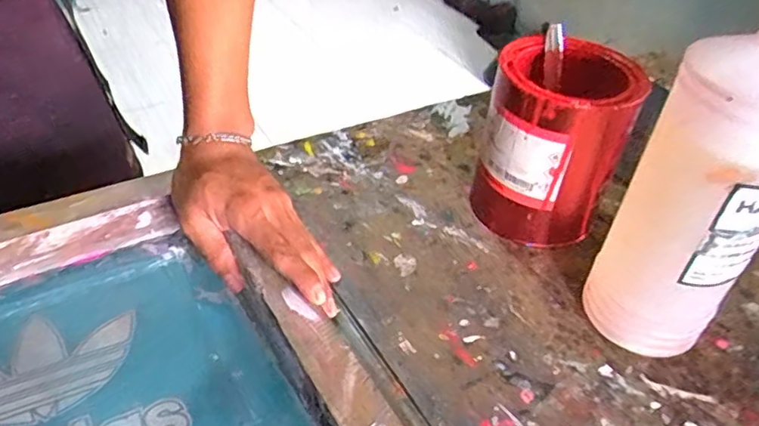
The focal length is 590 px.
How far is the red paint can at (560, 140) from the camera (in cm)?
49.1
